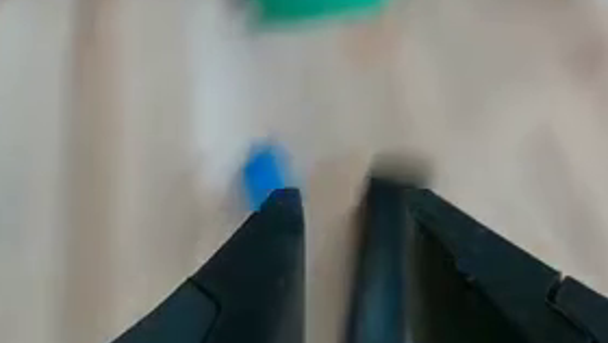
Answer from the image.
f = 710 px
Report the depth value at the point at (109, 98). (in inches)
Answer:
About 16.3 inches.
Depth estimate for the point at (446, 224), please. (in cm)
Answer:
About 9.8 centimetres.
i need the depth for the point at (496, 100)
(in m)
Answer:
About 0.403 metres.
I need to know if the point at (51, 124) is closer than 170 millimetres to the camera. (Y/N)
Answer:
N.
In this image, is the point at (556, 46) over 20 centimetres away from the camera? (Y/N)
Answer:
Y.
